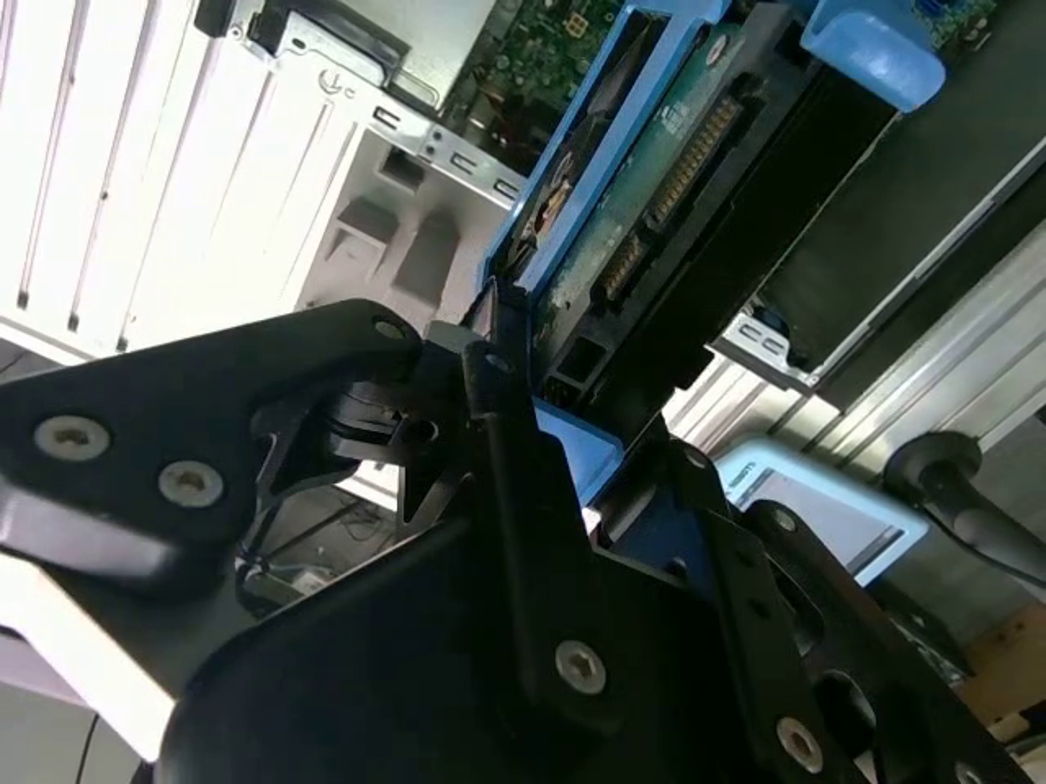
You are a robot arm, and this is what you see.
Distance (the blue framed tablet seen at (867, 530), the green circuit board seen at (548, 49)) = 0.49 metres
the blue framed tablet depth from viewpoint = 0.59 metres
